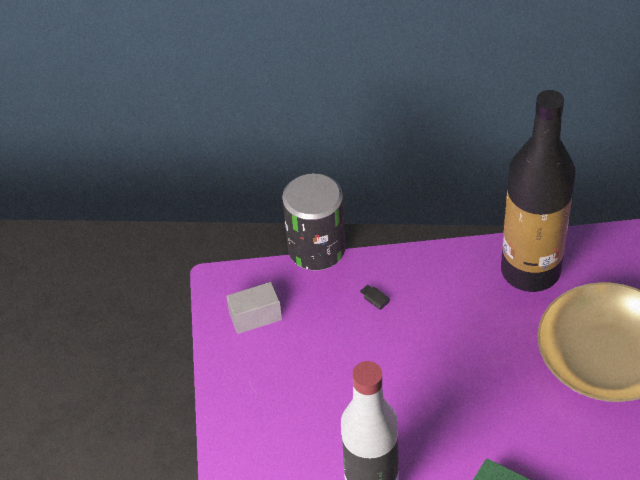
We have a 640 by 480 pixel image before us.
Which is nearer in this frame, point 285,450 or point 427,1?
point 285,450

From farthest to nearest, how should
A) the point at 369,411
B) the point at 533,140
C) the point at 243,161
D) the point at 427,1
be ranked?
1. the point at 243,161
2. the point at 427,1
3. the point at 533,140
4. the point at 369,411

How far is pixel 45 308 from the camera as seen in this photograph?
5.701ft

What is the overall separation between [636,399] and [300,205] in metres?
0.46

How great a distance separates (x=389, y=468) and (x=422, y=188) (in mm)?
801

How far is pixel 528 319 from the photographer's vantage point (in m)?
1.69

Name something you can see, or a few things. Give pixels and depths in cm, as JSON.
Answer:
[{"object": "bottle", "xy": [538, 202], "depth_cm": 158.3}, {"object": "can", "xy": [314, 221], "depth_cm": 167.3}]

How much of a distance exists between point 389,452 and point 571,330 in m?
0.33

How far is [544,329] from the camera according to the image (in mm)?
1645

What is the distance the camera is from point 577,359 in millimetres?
1646

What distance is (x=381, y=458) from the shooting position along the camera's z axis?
145.4cm

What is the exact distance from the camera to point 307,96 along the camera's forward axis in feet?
6.75

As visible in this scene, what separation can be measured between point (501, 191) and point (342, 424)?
846 millimetres

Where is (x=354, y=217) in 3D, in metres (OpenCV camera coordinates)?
(0.057, -0.037, 2.272)

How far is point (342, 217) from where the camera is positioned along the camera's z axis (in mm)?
1709

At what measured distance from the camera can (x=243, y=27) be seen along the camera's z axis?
77.03 inches

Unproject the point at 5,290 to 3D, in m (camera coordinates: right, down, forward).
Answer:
(-0.401, 0.064, 1.759)

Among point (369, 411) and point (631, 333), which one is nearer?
point (369, 411)
